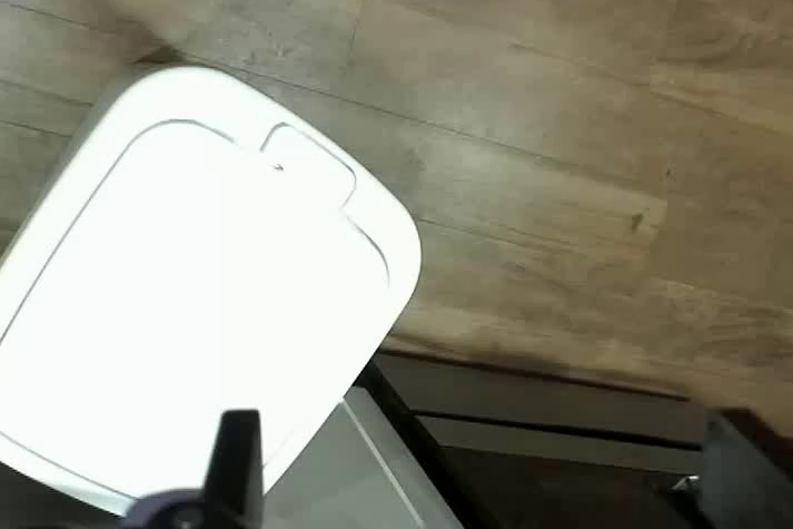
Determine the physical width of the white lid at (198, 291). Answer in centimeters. approximately 31.4 cm
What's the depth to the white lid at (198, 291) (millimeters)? approximately 690 mm
